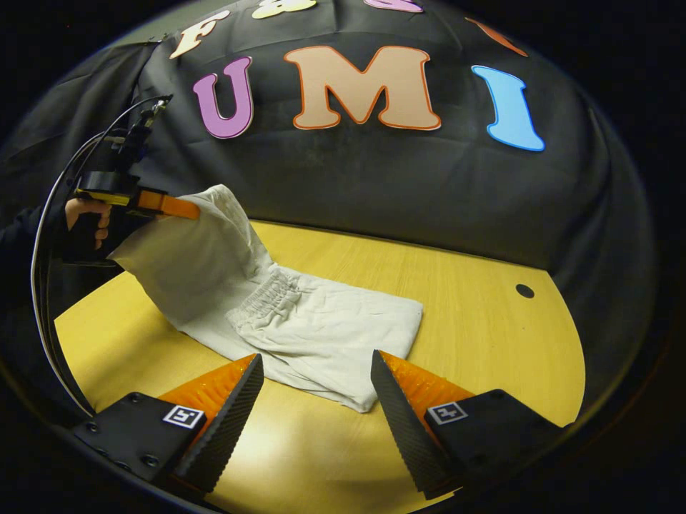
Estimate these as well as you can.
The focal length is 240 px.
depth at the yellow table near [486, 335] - 31 centimetres
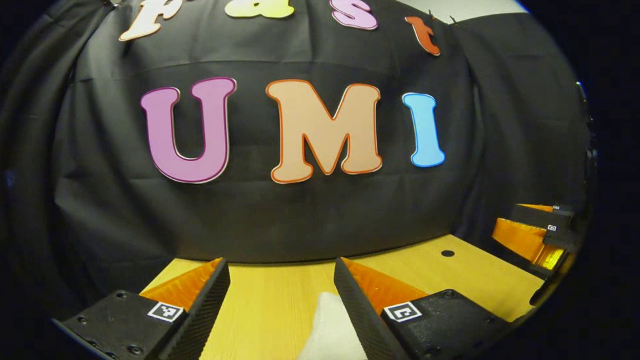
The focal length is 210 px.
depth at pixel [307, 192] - 55 centimetres
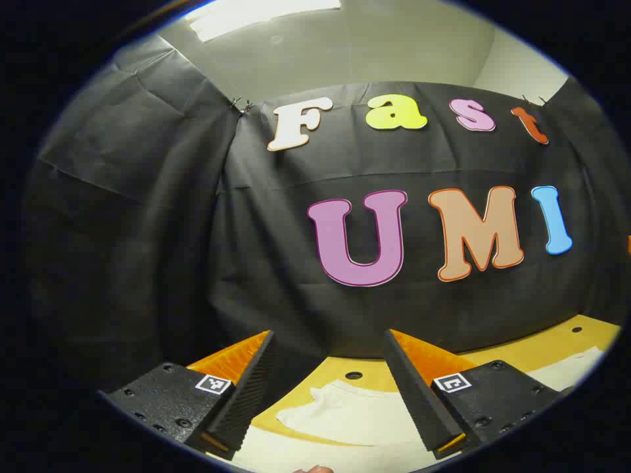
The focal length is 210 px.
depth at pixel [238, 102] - 86 centimetres
